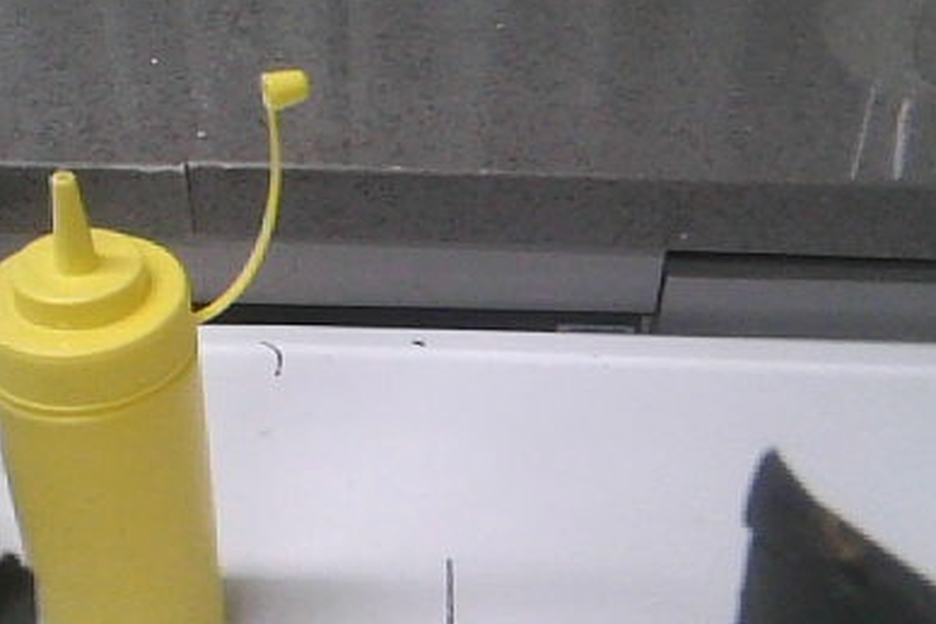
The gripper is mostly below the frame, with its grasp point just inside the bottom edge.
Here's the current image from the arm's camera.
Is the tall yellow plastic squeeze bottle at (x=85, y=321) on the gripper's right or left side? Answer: Left
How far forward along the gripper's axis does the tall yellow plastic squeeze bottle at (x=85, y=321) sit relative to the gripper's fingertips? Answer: Roughly 199 mm
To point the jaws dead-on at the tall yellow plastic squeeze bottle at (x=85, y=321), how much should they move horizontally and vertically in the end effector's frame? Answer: Left: 78 mm, down: 56 mm
